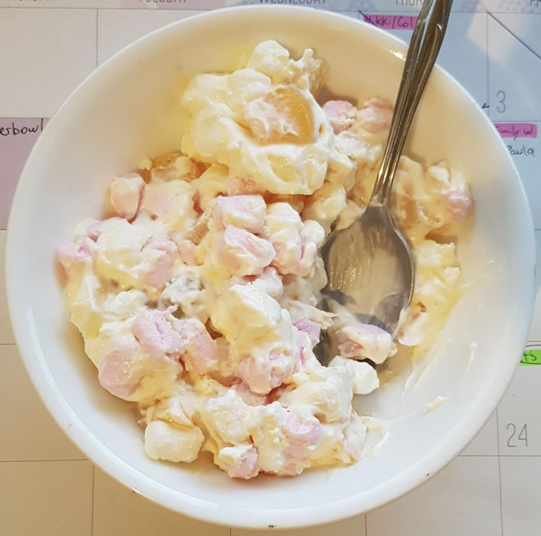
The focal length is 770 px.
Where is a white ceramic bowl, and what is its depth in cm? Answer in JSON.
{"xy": [153, 128], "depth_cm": 25.8}
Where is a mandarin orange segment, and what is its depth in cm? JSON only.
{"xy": [282, 117], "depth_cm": 24.4}
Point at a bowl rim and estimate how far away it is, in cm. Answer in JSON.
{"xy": [261, 514], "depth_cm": 22.0}
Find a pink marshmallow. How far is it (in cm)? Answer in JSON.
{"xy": [120, 368], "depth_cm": 23.0}
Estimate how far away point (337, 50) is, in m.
0.25
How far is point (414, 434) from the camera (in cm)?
24.1
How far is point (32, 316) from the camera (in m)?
0.23
